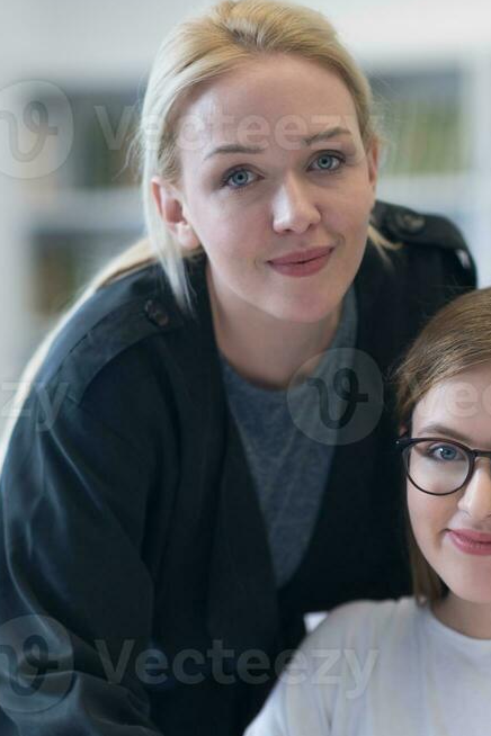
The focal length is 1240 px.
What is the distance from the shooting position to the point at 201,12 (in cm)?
132

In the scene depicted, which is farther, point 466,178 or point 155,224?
point 466,178

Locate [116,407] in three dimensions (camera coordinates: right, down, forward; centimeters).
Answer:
(-13, 4, 127)

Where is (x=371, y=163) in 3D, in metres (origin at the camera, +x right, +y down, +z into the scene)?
(0.14, -0.23, 1.38)

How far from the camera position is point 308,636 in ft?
4.50

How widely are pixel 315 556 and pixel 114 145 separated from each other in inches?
104

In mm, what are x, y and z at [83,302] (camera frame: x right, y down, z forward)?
(-186, -76, 1431)

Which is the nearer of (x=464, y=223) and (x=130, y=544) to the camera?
(x=130, y=544)

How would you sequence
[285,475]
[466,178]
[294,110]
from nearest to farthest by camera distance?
[294,110], [285,475], [466,178]

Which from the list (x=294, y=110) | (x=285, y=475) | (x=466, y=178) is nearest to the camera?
(x=294, y=110)

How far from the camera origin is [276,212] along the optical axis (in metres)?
1.22

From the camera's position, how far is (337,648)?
1331 mm

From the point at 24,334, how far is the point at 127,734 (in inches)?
115

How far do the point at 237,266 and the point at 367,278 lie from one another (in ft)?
0.86

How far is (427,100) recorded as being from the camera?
373 cm

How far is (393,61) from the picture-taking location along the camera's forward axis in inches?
144

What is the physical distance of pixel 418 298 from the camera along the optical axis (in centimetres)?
147

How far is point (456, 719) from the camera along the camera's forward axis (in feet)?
4.02

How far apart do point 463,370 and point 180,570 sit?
416mm

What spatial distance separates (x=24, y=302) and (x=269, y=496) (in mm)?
2645

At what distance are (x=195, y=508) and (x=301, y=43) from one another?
0.50m

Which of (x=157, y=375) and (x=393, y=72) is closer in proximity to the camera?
(x=157, y=375)

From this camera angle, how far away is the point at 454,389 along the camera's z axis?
3.93 feet
